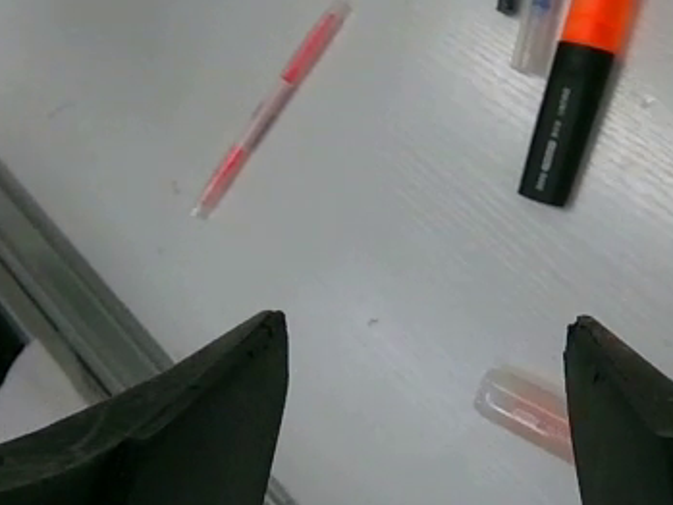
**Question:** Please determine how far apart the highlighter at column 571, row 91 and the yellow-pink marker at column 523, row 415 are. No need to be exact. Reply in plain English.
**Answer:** Roughly 0.15 m.

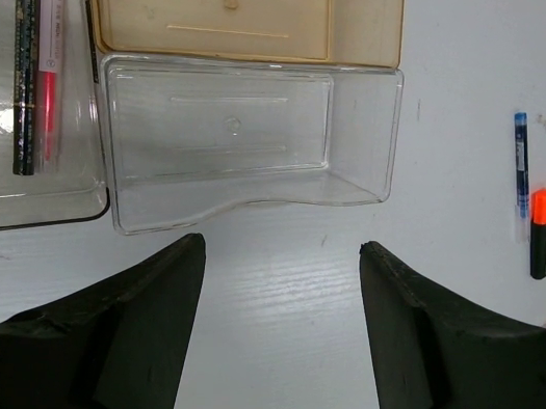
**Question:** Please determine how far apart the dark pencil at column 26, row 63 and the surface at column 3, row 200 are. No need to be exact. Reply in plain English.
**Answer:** Roughly 0.07 m.

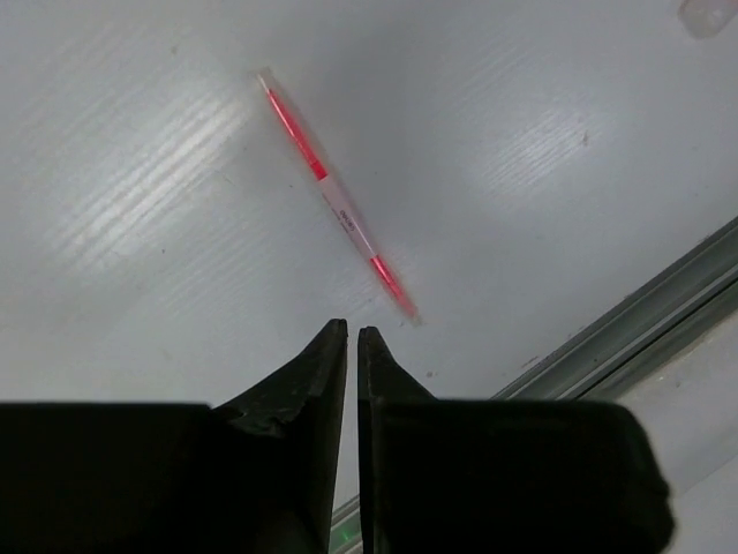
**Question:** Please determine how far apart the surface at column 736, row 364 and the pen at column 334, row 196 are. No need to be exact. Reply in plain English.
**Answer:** Roughly 0.32 m.

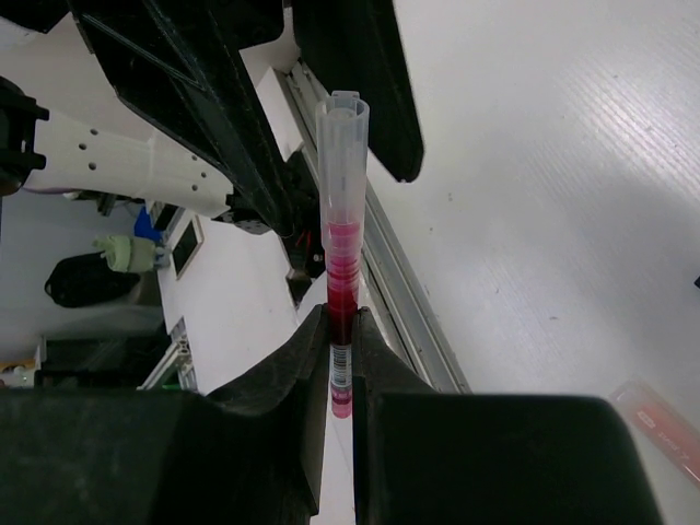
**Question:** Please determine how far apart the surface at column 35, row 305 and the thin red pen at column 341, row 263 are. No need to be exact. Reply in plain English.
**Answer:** Roughly 3.07 m.

